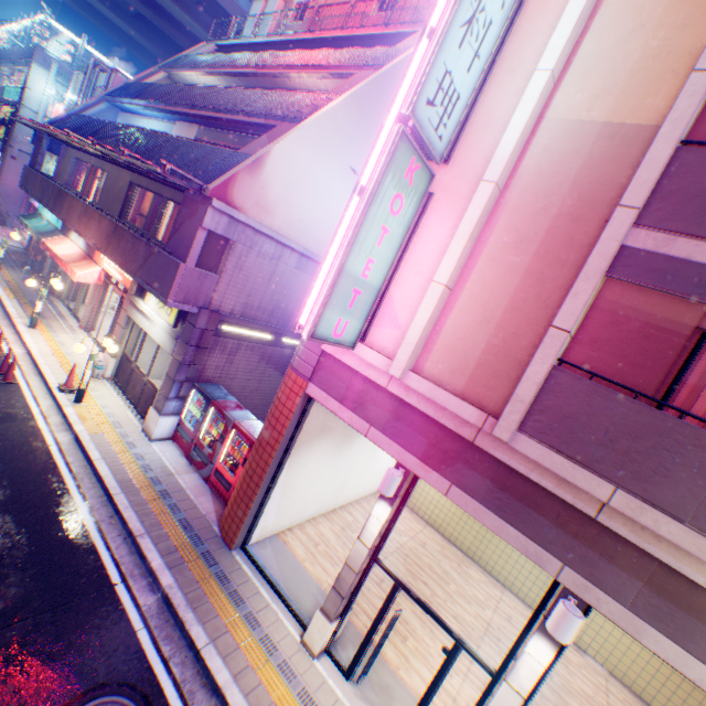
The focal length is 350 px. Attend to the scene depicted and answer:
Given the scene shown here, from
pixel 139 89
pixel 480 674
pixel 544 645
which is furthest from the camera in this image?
pixel 139 89

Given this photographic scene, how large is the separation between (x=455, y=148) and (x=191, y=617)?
981 centimetres

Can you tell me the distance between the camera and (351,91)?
1095cm

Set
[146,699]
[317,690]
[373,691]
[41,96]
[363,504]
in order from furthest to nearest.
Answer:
[41,96], [363,504], [373,691], [317,690], [146,699]

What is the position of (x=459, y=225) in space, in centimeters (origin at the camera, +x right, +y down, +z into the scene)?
(176, -210, 583)

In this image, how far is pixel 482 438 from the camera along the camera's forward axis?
215 inches

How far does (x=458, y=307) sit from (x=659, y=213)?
2.79 metres

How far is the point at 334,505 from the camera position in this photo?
11.7 meters

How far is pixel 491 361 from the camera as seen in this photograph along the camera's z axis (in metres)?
5.62

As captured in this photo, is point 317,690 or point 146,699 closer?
point 146,699

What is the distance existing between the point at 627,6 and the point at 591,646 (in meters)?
14.9

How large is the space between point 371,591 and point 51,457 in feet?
28.6

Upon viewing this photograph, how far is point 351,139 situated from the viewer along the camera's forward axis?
1152 centimetres

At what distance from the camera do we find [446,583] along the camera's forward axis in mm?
10602

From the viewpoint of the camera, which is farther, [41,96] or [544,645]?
[41,96]

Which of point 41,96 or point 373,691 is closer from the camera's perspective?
point 373,691

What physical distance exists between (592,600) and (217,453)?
28.6ft

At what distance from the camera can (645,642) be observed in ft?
14.1

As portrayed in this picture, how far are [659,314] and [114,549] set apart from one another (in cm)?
1086

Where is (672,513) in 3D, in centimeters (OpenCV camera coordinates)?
(375, 189, 415)

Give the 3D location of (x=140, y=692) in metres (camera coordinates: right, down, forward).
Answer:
(-3.24, 5.18, 5.39)

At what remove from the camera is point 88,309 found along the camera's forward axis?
1573 cm

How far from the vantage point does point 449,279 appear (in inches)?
231
